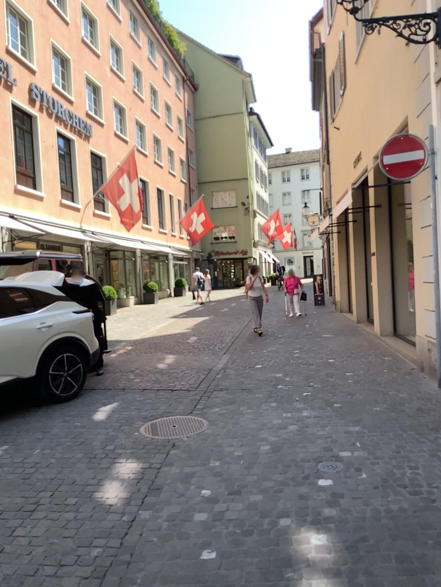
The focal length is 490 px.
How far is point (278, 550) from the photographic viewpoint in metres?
2.68

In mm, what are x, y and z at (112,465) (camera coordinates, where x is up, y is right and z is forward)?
(-1444, -904, 4031)

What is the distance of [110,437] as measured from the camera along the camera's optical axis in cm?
467

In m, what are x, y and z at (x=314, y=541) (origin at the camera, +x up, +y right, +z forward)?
(-1.41, 0.53, 2.74)

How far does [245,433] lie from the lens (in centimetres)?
463

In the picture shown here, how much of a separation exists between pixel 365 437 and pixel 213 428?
4.77 ft

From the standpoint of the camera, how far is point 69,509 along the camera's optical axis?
3.31 metres

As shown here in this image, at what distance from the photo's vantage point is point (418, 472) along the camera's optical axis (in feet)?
11.6

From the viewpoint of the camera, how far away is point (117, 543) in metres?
2.88

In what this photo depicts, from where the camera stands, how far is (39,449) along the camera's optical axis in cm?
447

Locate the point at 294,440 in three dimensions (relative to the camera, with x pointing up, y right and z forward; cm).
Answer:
(-133, 65, 435)

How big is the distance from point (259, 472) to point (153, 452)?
1.05m

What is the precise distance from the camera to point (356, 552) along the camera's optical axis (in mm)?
2607

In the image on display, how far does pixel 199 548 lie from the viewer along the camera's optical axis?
109 inches
